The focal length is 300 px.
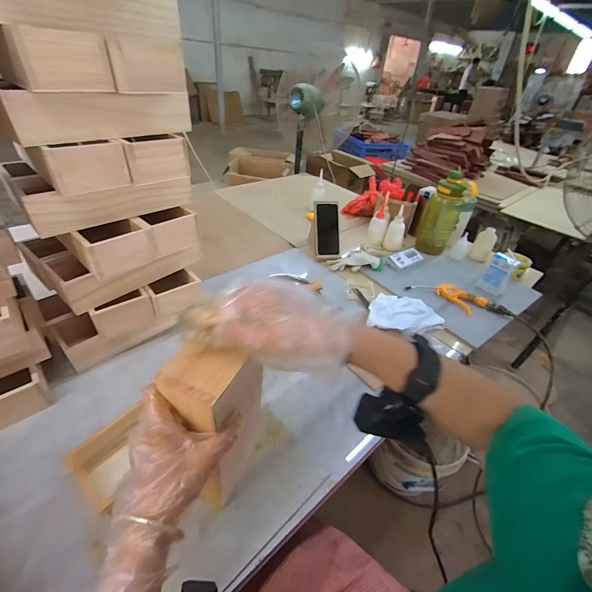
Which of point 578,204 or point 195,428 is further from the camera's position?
point 578,204

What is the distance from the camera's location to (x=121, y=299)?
1.951ft

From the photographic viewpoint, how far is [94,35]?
1.332 ft

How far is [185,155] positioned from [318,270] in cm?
52.3

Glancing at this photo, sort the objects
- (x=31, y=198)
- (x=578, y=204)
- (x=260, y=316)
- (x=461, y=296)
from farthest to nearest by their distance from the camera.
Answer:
(x=578, y=204) → (x=461, y=296) → (x=31, y=198) → (x=260, y=316)

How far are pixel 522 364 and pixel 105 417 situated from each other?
6.567 feet

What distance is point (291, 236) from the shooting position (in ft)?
3.572

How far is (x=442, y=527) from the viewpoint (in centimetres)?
103.9

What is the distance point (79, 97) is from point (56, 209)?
0.551 ft

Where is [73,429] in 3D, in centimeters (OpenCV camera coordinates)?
(-38.1, 22.9, 51.9)

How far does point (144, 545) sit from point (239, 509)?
22.2 cm

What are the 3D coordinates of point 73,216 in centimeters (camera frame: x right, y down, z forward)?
(-36.3, -12.9, 49.6)

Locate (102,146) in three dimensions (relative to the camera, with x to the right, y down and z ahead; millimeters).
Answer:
(-294, -228, 462)

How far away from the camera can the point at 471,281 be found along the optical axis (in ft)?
3.277

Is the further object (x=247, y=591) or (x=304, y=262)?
(x=304, y=262)

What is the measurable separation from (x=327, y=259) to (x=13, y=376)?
80.2 centimetres

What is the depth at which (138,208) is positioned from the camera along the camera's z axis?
555 millimetres

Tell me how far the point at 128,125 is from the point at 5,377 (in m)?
0.465

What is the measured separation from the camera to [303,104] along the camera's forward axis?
5.617 feet

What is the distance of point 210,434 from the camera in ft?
0.952

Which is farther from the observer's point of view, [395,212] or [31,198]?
[395,212]

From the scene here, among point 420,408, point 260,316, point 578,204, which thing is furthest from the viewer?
point 578,204

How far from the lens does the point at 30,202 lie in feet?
1.490
